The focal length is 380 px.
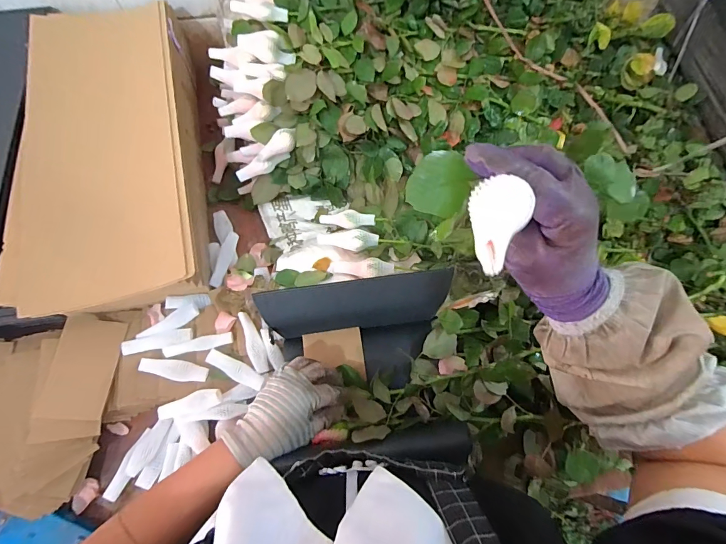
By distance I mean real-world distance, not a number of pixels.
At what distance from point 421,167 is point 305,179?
17.96 inches

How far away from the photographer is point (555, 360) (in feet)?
1.03

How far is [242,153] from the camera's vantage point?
2.113 feet

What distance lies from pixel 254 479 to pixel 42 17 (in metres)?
0.87

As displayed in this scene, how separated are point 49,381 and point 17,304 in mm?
120

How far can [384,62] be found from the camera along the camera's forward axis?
66.8 centimetres

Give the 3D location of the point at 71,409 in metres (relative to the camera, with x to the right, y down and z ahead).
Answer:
(-0.393, 0.186, 0.510)

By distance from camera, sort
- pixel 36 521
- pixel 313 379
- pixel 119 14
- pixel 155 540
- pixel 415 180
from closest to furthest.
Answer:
pixel 415 180
pixel 155 540
pixel 313 379
pixel 36 521
pixel 119 14

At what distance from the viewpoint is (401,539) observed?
0.745 feet

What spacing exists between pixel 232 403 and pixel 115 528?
0.21m

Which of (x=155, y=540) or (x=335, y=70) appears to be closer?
(x=155, y=540)

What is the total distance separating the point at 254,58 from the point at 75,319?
502 mm

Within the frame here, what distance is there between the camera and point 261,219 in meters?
0.70

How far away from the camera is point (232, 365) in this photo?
1.854 feet

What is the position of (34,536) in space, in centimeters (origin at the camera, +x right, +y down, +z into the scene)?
(-43.5, 35.1, 50.1)

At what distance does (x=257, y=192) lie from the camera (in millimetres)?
674

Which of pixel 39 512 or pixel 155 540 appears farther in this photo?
pixel 39 512

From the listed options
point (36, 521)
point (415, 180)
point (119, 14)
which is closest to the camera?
point (415, 180)

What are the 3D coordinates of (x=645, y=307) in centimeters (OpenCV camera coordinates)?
(20.0, 2.5, 26.8)

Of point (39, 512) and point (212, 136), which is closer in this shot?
point (39, 512)

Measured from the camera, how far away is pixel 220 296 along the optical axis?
60.3 centimetres

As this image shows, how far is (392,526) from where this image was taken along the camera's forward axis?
23.4 centimetres

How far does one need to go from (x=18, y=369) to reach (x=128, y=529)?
31.8 cm
